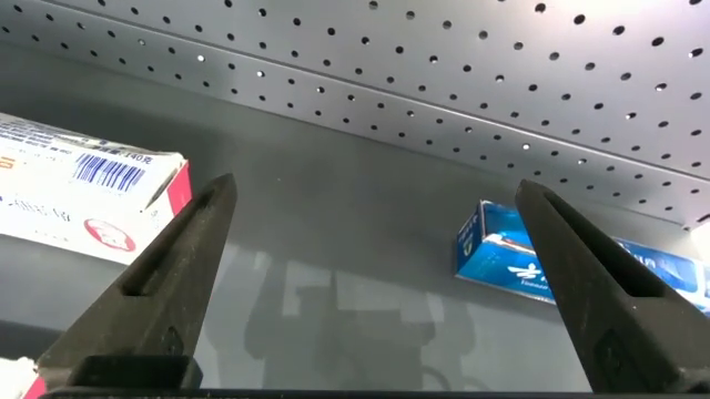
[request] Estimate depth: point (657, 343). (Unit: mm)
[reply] The depth is 66 mm.
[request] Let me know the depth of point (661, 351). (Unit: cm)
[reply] The depth is 6.5 cm.
